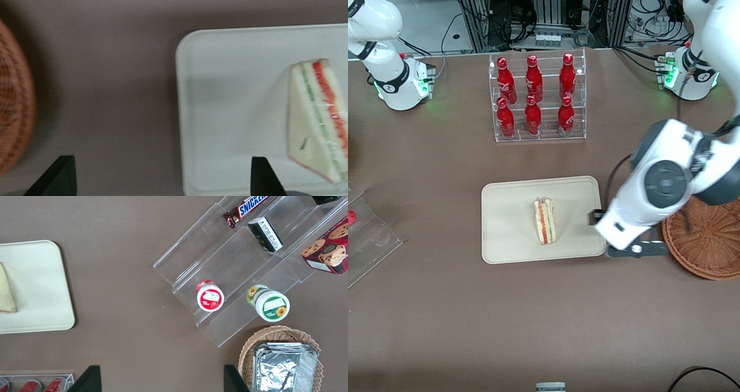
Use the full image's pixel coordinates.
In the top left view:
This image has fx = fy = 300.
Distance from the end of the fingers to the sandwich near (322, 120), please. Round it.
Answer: 25 centimetres.
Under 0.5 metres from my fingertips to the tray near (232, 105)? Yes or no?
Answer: Yes.
